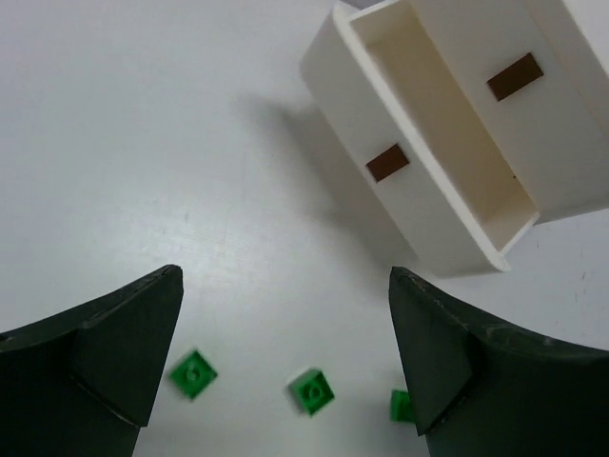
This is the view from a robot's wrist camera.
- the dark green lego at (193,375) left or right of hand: Left
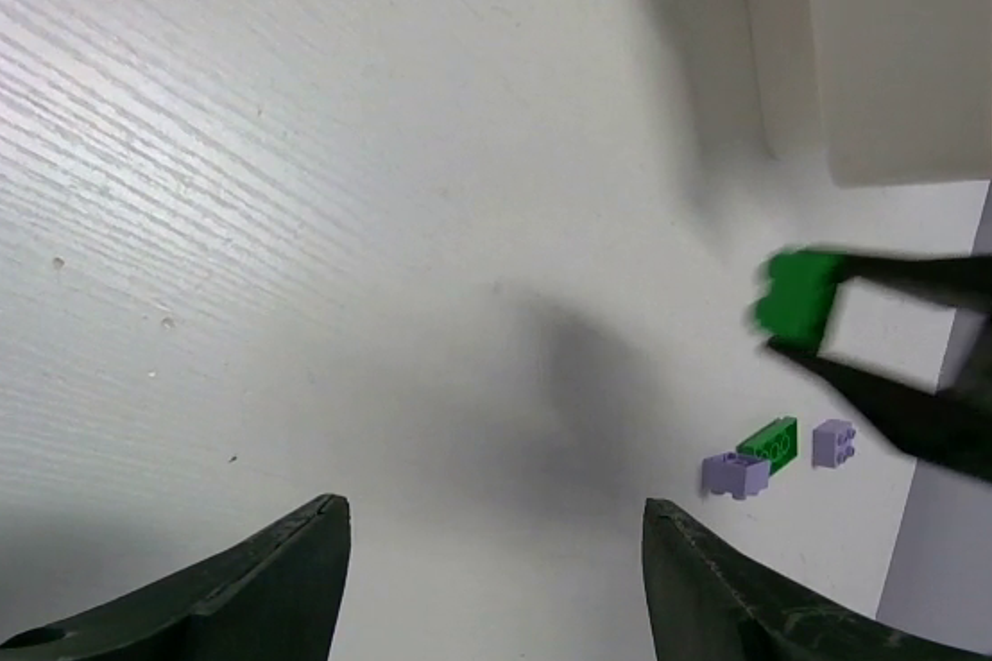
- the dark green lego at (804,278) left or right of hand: Right
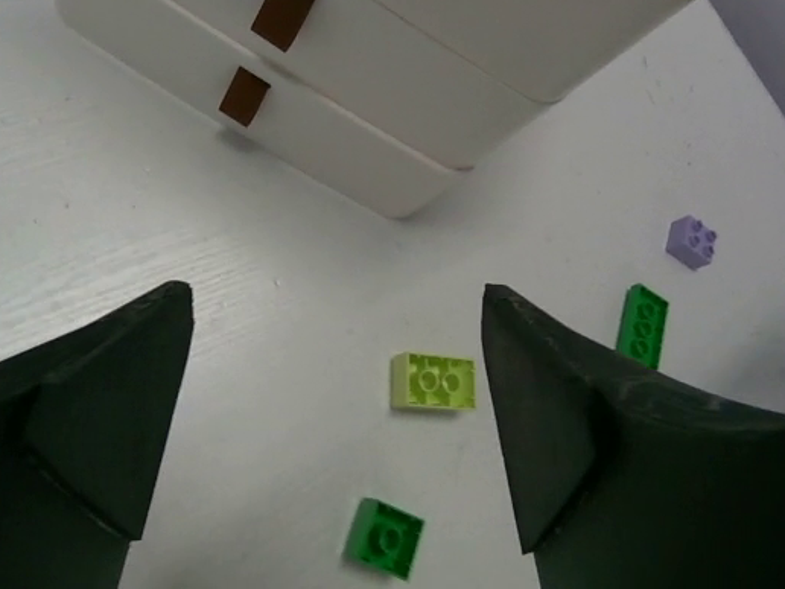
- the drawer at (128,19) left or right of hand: Left
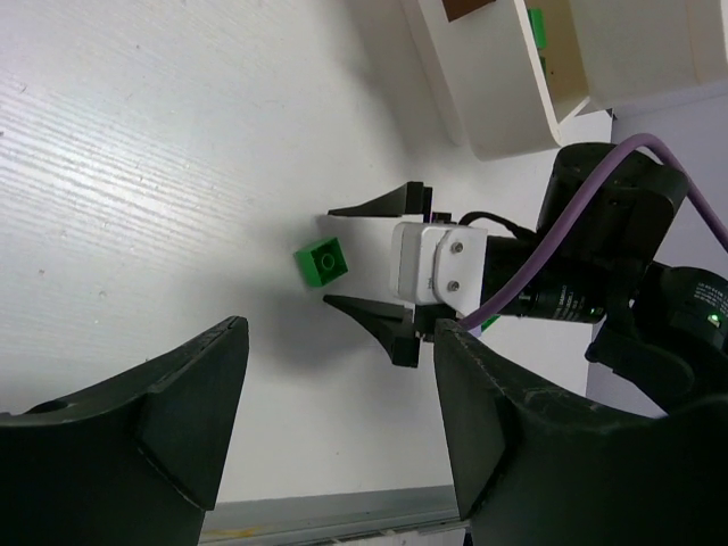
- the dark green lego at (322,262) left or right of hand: Left
